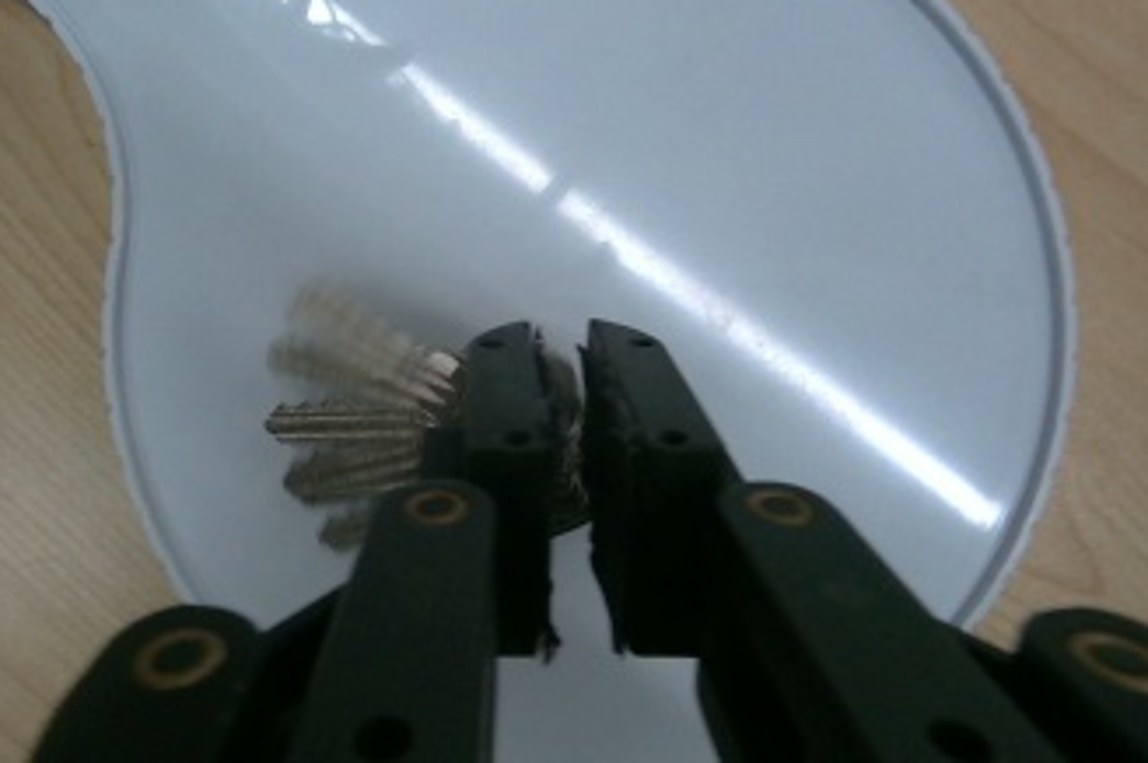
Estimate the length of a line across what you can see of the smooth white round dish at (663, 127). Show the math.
Actual size ≈ 16.8 cm
Edges: (113, 274), (1069, 274)
Size in pixels = 1069 − 113 = 956 px
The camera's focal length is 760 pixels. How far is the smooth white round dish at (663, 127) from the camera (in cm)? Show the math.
Depth = focal length × actual size / size in pixels = 760 × 16.8 / 956 = 13.4 cm
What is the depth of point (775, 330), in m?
0.137
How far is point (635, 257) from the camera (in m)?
0.137
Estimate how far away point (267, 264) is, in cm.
13.8
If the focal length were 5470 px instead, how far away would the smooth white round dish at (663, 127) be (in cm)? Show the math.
Depth = focal length × actual size / size in pixels = 5470 × 16.8 / 956 = 96.1 cm
